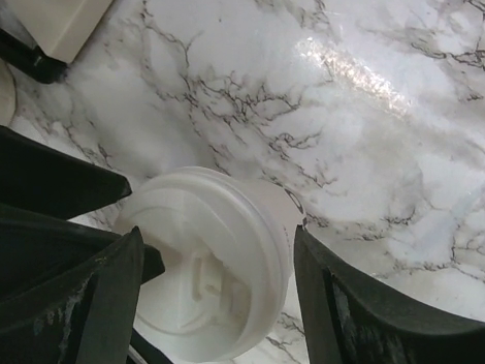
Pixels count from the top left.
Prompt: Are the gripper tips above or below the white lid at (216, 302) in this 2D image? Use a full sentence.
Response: The gripper tips appear above the white lid at (216, 302) in the 2D image.

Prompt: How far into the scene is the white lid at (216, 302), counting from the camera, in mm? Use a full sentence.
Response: Relative to the camera, the white lid at (216, 302) sits at a depth of 170 mm.

